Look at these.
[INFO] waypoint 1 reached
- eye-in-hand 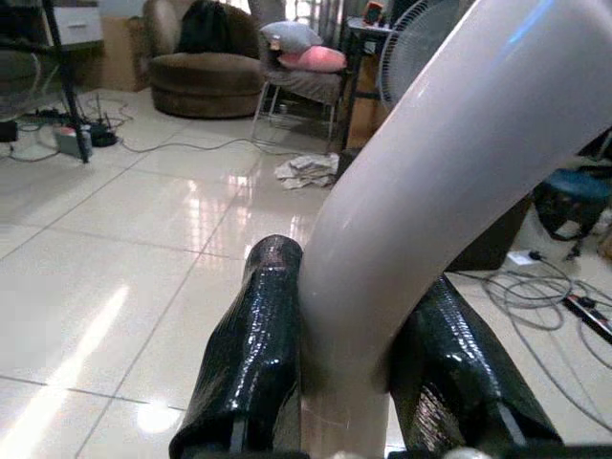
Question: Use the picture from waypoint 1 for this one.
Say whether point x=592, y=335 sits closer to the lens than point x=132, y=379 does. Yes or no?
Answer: No.

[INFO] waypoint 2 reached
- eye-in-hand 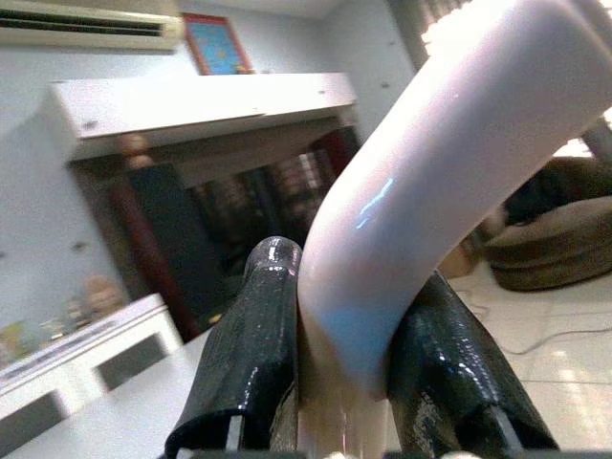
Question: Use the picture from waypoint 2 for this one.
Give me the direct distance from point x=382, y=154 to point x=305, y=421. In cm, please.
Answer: About 5.5 centimeters.

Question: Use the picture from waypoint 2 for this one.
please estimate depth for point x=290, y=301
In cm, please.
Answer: About 7.3 centimeters.

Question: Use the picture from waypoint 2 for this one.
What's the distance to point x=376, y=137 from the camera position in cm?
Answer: About 6.6 centimeters.

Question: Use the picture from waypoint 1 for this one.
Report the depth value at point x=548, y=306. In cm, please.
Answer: About 112.1 centimeters.

